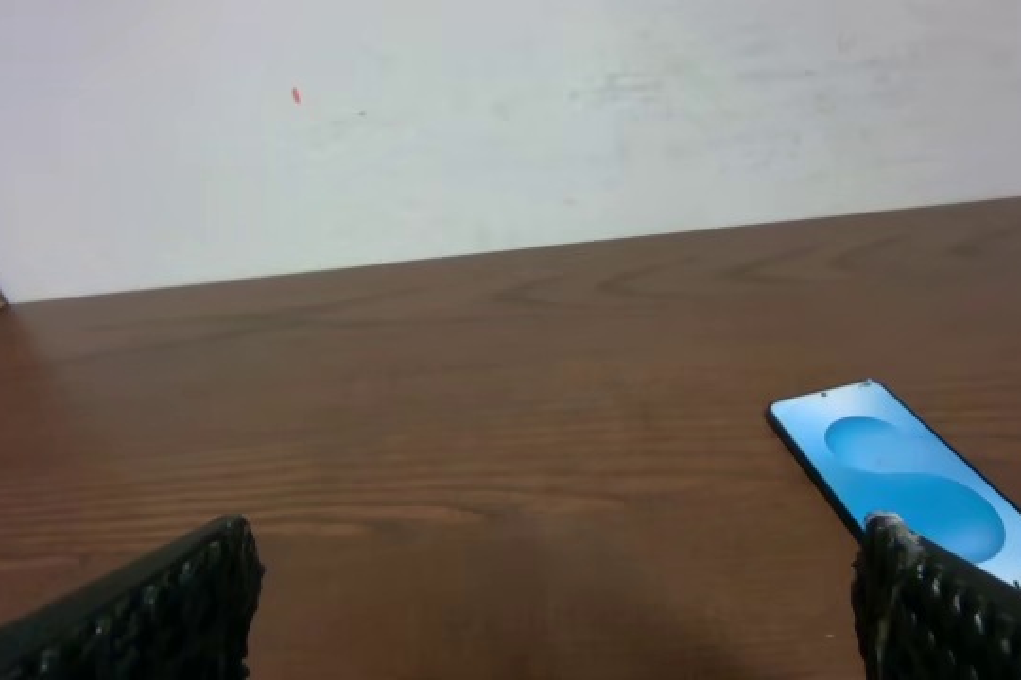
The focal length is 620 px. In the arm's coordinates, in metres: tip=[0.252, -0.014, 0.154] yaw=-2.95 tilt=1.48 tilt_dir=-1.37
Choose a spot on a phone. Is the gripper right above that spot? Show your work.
Phone: at (880, 463)
Going straight down, the gripper lands: below the image
Offset right in the image ≈ 0.148 m
Offset up in the image ≈ 0.173 m
Image right, in the arm's axes = (cos(yaw), sin(yaw)) = (cos(-2.95), sin(-2.95)) = (-0.982, -0.190)
Image up, in the arm's axes = (-sin(yaw), cos(yaw)) = (0.190, -0.982)
Move = offset right × image right + offset up × image up = 0.148 × (-0.982, -0.190) + 0.173 × (0.190, -0.982) = (-0.112, -0.198) m
Target = tip + move = (0.252, -0.014) + (-0.112, -0.198) = (0.140, -0.212) m
Distance to move = √((-0.112)² + (-0.198)²) = 0.227 m
Lined up (within 0.02 m)? 0.227 ≥ 0.02, so no
